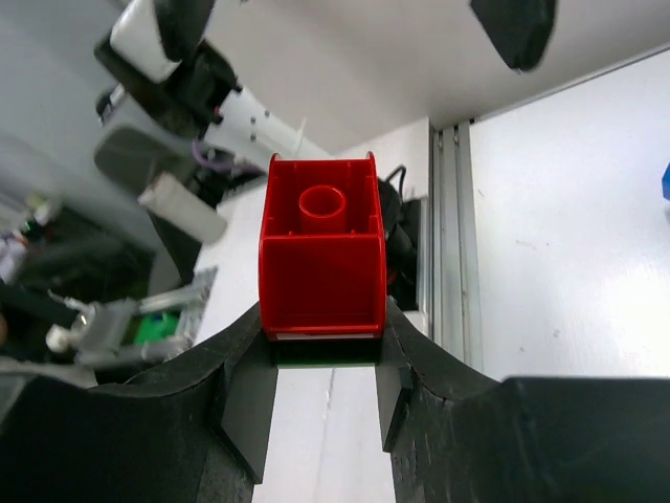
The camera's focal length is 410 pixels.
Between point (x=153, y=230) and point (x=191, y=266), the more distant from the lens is point (x=153, y=230).
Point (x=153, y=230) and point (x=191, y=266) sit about 148 centimetres from each other.
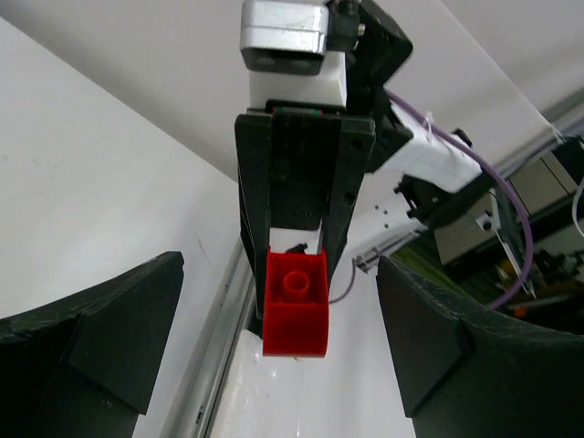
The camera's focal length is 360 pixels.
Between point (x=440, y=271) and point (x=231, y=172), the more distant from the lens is point (x=440, y=271).
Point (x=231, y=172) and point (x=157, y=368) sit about 80 centimetres from each other.
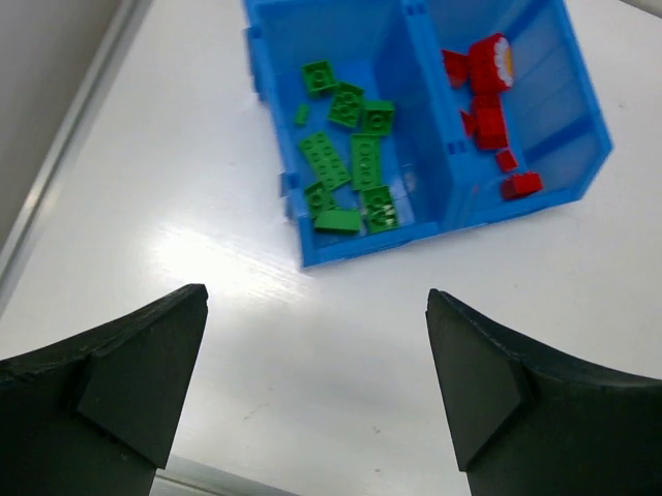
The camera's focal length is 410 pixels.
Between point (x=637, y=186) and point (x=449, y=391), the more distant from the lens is point (x=637, y=186).
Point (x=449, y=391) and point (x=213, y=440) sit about 35 centimetres from each other.
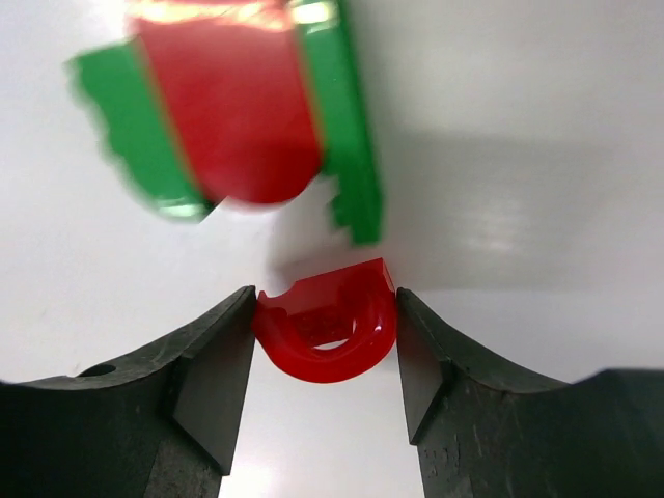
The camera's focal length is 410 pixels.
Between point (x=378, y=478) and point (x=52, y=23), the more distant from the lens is point (x=378, y=478).
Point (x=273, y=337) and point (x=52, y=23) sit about 12 centimetres from each other.
